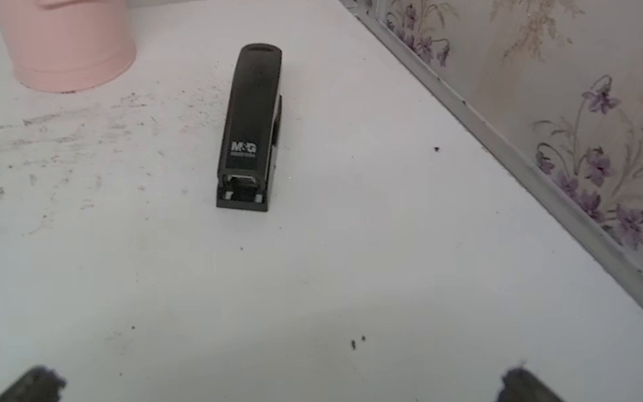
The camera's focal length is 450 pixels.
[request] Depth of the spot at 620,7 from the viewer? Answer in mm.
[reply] ~303 millimeters
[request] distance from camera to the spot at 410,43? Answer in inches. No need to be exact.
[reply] ~20 inches
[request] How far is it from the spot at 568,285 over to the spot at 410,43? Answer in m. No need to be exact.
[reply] ~0.33 meters
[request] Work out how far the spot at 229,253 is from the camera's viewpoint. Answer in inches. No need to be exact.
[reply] ~9 inches
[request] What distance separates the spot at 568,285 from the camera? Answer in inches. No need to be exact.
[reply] ~10 inches
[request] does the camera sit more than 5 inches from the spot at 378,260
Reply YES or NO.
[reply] YES
